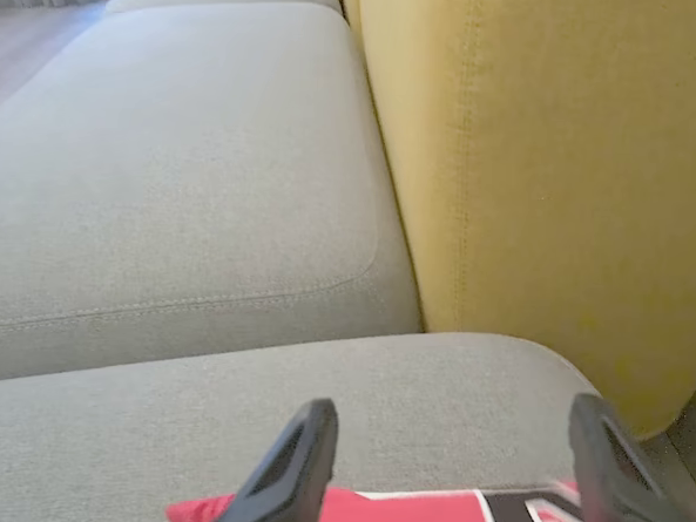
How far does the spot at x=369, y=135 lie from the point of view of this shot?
804 millimeters.
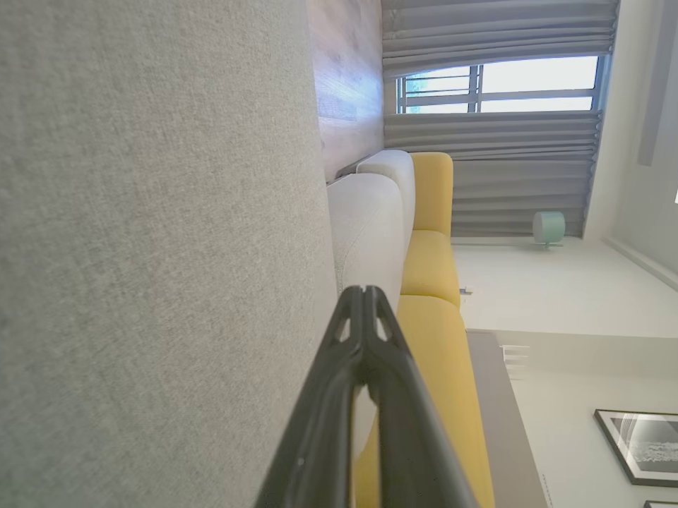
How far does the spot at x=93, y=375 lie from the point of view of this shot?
141 millimeters.
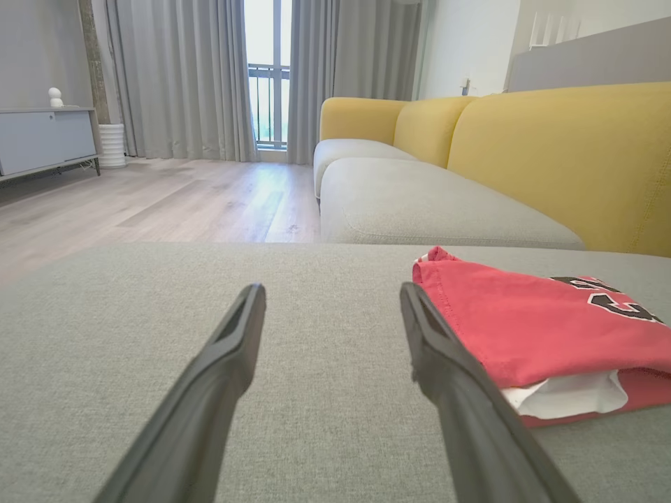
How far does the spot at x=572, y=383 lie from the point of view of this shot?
224 millimeters.
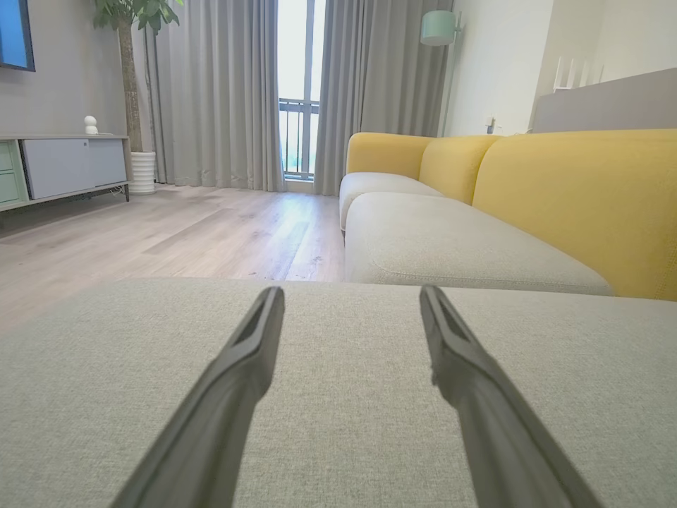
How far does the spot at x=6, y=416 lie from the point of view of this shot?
240 millimeters.
